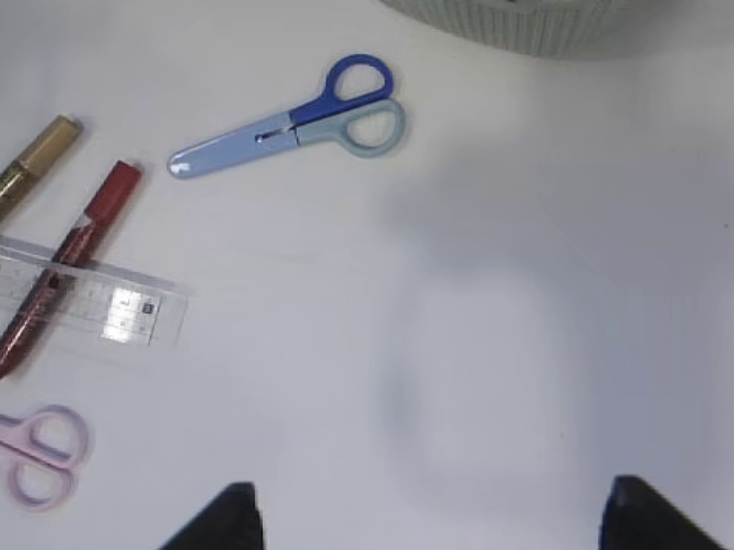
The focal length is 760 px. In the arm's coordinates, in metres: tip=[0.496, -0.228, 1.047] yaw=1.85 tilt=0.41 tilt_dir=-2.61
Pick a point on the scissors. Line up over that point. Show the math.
Scissors: pixel (323, 119)
Going straight down, the gripper lands at: (472, 374)
Offset right in the image: about -0.074 m
Offset up in the image: about 0.128 m
Image right, in the arm's axes = (cos(yaw), sin(yaw)) = (cos(1.85), sin(1.85)) = (-0.276, 0.961)
Image up, in the arm's axes = (-sin(yaw), cos(yaw)) = (-0.961, -0.276)
Move = offset right * image right + offset up * image up = -0.074 * (-0.276, 0.961) + 0.128 * (-0.961, -0.276) = (-0.103, -0.106) m
Goal = tip + move = (0.496, -0.228) + (-0.103, -0.106) = (0.393, -0.334) m
Distance to move = sqrt((-0.103)^2 + (-0.106)^2) = 0.148 m
Already lined up (within 0.02 m)? 0.148 >= 0.02, so no
